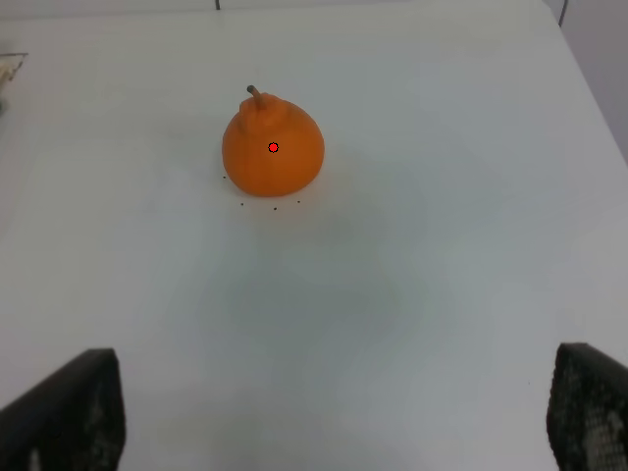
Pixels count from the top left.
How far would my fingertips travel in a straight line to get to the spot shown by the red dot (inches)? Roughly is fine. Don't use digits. fourteen inches
